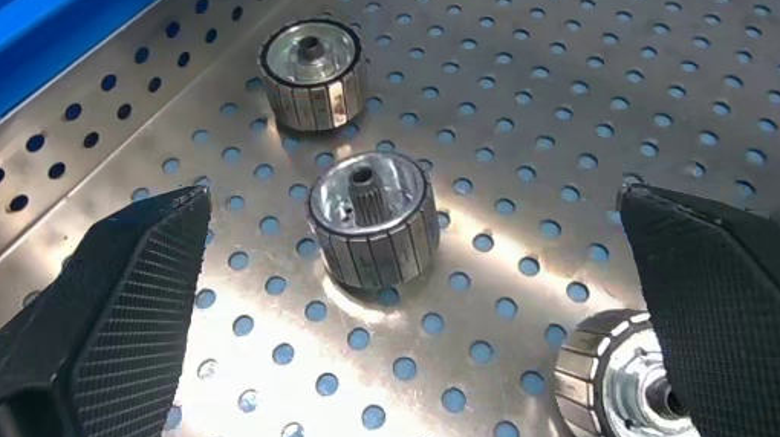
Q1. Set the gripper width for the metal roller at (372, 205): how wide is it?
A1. approx. 39 mm

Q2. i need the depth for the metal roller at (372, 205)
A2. approx. 193 mm

